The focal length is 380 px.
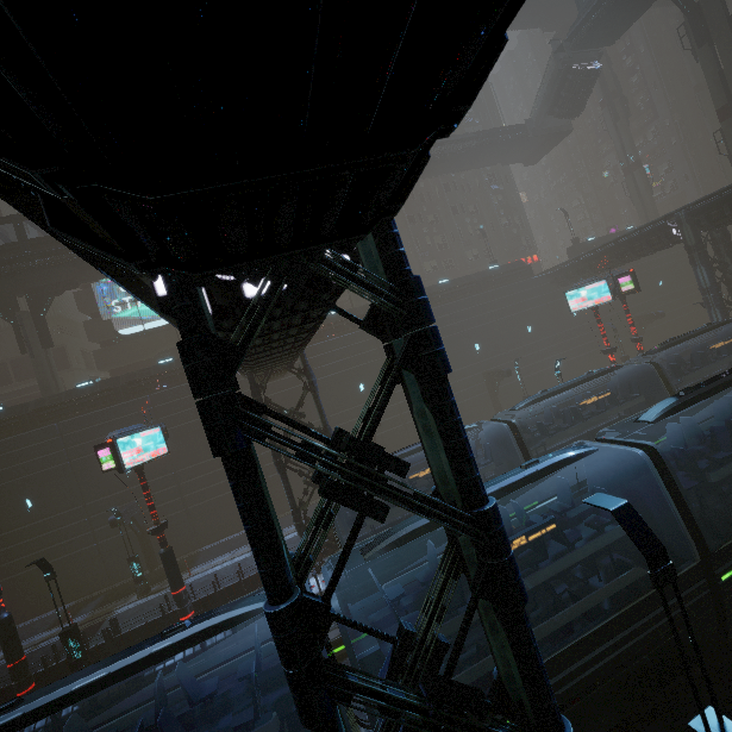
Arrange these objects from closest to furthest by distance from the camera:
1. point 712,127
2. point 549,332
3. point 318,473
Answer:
point 318,473 < point 549,332 < point 712,127

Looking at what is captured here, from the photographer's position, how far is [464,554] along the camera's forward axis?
18.1 ft

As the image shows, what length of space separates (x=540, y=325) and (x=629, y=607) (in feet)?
107

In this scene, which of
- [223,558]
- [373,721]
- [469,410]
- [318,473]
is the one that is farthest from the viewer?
[469,410]

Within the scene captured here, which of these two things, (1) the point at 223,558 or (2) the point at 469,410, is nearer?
(1) the point at 223,558

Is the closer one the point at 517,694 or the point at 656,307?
the point at 517,694

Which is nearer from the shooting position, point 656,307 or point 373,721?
point 373,721

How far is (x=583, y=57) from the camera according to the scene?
3472 centimetres

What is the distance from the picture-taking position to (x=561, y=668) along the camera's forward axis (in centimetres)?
766

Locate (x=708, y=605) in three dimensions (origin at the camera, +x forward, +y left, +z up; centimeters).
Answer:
(867, -781, -544)

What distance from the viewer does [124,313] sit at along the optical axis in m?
37.7

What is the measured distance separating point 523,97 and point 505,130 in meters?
55.4

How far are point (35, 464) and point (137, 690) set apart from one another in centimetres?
1906

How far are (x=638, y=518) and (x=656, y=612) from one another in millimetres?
4722

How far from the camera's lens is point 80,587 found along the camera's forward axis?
86.9 ft

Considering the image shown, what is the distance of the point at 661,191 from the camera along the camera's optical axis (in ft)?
203

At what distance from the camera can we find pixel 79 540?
26512 millimetres

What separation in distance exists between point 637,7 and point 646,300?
2575cm

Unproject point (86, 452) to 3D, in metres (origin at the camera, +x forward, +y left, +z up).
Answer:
(27.04, 19.66, -6.10)

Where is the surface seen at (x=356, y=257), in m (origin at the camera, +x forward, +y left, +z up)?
(6.92, 0.17, 1.98)

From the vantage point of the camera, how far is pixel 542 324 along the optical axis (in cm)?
3725

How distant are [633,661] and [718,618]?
292 cm

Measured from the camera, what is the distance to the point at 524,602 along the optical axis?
470 centimetres
